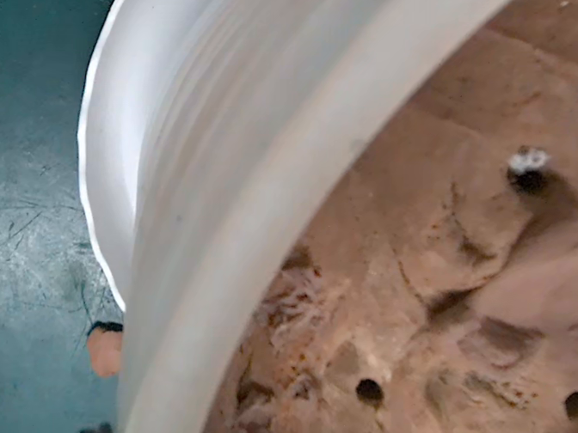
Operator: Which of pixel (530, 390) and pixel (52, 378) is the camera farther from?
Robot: pixel (52, 378)
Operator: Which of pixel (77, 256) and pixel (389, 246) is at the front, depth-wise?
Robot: pixel (389, 246)
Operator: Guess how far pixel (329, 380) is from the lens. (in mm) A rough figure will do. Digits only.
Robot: 140
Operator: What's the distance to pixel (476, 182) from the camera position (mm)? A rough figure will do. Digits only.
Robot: 130
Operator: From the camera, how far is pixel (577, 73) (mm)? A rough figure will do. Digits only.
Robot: 125
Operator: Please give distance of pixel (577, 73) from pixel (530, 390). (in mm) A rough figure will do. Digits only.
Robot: 68
